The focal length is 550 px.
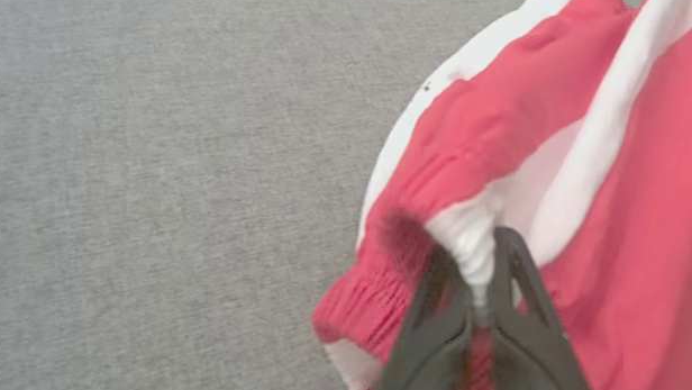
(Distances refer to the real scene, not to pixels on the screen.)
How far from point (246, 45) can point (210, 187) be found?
0.078 metres

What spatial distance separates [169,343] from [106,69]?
12.0 cm

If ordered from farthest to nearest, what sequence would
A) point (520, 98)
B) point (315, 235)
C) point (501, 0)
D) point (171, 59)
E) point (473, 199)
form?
point (501, 0), point (171, 59), point (315, 235), point (520, 98), point (473, 199)

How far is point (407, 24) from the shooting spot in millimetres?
281

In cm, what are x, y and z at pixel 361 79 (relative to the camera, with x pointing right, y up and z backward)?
(0.7, 5.2, -25.1)

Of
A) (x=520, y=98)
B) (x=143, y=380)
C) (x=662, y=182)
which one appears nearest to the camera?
(x=520, y=98)

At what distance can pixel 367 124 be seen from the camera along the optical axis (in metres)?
0.235

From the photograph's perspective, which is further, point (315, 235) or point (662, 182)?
point (315, 235)

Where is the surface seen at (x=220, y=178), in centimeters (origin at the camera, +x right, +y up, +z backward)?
(-4.3, 0.6, -21.3)

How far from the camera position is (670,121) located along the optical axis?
6.07 inches

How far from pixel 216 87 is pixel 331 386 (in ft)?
0.427

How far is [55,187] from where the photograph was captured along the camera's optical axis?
20.6 cm

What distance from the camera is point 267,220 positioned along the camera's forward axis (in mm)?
204

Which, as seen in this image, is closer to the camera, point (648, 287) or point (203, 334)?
point (648, 287)

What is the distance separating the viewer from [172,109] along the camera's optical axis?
9.08 inches

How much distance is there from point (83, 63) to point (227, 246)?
4.04 inches

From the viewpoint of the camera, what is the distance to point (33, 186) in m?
0.206

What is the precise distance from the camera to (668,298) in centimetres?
12.2

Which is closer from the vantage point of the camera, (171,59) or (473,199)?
(473,199)

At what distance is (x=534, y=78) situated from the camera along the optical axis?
127mm

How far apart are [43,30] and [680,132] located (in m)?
0.248

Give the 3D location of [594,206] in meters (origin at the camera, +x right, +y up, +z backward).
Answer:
(0.055, -0.003, -0.115)

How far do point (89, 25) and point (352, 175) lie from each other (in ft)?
0.428
